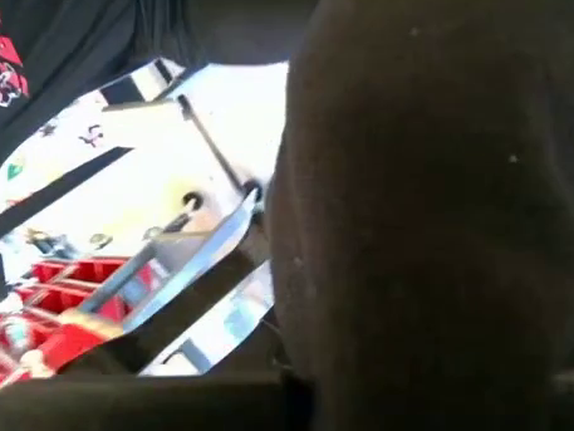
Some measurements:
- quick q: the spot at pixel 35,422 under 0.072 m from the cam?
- Yes.
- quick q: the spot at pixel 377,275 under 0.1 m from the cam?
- Yes.
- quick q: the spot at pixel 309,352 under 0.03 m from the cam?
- No.
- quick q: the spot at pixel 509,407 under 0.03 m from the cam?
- No.
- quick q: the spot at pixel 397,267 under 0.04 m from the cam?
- No.
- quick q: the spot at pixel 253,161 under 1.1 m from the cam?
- No.
